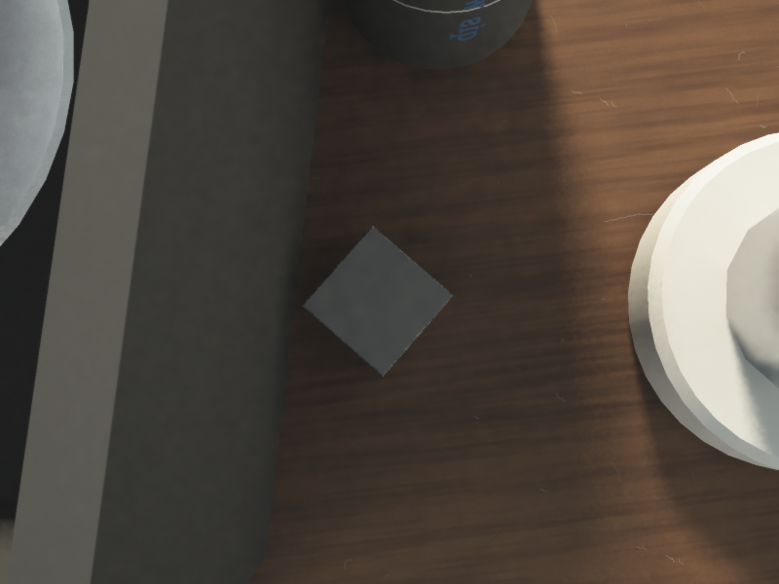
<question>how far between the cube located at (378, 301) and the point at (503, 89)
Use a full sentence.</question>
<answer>A straight line from the cube located at (378, 301) to the point at (503, 89) would be 11 centimeters long.</answer>
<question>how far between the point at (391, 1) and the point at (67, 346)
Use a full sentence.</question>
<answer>A straight line from the point at (391, 1) to the point at (67, 346) would be 21 centimeters long.</answer>
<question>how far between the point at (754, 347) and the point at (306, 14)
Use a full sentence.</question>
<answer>A straight line from the point at (754, 347) to the point at (306, 14) would be 19 centimeters long.</answer>
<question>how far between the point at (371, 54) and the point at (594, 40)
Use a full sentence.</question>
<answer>A straight line from the point at (371, 54) to the point at (594, 40) would be 9 centimeters long.</answer>
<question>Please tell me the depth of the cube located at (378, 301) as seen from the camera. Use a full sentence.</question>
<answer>The cube located at (378, 301) is at a depth of 32 centimeters.</answer>
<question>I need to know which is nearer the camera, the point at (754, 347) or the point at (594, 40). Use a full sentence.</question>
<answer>Between the point at (594, 40) and the point at (754, 347), the nearer to the camera turns out to be the point at (754, 347).</answer>
